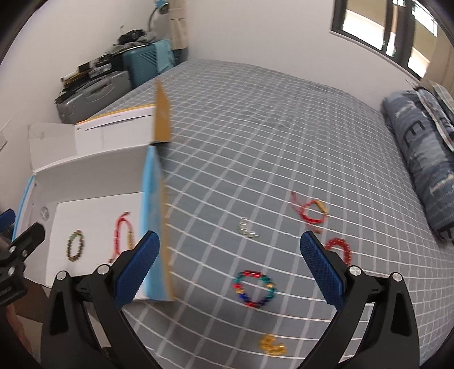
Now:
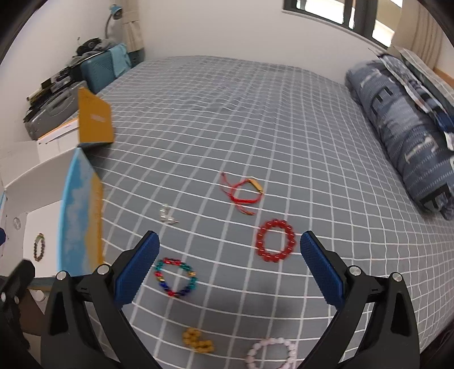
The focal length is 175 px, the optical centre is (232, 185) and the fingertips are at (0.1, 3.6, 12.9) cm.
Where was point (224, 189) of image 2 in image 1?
[295, 207]
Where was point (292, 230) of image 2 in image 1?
[349, 249]
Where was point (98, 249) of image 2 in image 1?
[165, 257]
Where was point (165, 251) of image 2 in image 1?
[245, 264]
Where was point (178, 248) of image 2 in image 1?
[258, 261]
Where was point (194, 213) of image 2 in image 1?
[272, 229]
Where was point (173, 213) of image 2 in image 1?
[252, 226]
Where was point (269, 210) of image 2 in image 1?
[331, 230]
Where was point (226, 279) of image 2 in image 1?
[300, 289]
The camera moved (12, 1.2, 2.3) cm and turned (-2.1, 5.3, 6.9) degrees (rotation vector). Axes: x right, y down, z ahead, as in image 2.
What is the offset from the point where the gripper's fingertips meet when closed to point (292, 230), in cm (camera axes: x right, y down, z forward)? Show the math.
In image 1: (349, 249)
Lens distortion: too large to triangulate
Estimated depth ≈ 28.7 cm
Right of the camera ≈ 10.7 cm
Down from the camera ≈ 8.1 cm
From the fingertips = (right, down, depth) − fingertips = (10.7, 8.1, 28.7) − (0.1, 3.6, 12.9) = (10.6, 4.5, 15.8) cm
Between the fingers? no
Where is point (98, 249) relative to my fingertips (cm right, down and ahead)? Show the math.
In image 1: (165, 257)
Lens distortion: too large to triangulate
Estimated depth ≈ 22.1 cm
Right of the camera ≈ -23.2 cm
Down from the camera ≈ 11.1 cm
From the fingertips = (right, down, depth) − fingertips = (-23.2, 11.1, 22.1) − (0.1, 3.6, 12.9) = (-23.3, 7.5, 9.2) cm
Between the fingers? no
